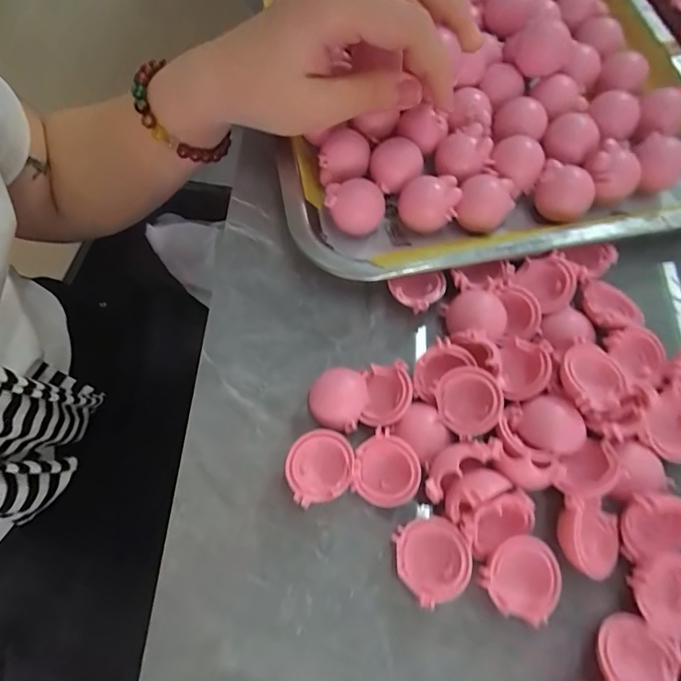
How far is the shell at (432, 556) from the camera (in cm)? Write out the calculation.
Opposite edges: (432, 515), (432, 608)
Physical size: about 3.8 cm
Size in pixels = 608 - 515 = 93 px
Focal length: about 450 px
Distance = focal length * physical size / size in pixels = 450 * 3.8 / 93 = 18.4 cm
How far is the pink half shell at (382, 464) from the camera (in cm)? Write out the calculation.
Opposite edges: (387, 429), (387, 508)
Physical size: about 3.4 cm
Size in pixels = 508 - 429 = 79 px
Distance = focal length * physical size / size in pixels = 450 * 3.4 / 79 = 19.4 cm
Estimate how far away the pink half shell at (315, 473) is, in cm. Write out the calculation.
Opposite edges: (320, 428), (320, 503)
Physical size: about 3.3 cm
Size in pixels = 503 - 428 = 75 px
Distance = focal length * physical size / size in pixels = 450 * 3.3 / 75 = 19.8 cm
